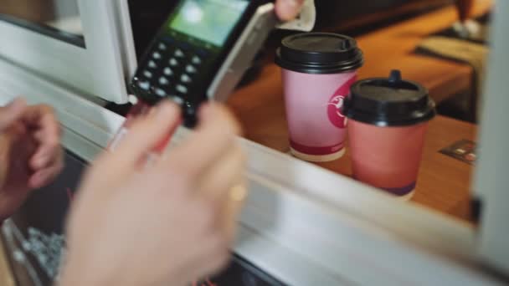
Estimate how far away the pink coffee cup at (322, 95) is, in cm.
56.0
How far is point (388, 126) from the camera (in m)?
0.479
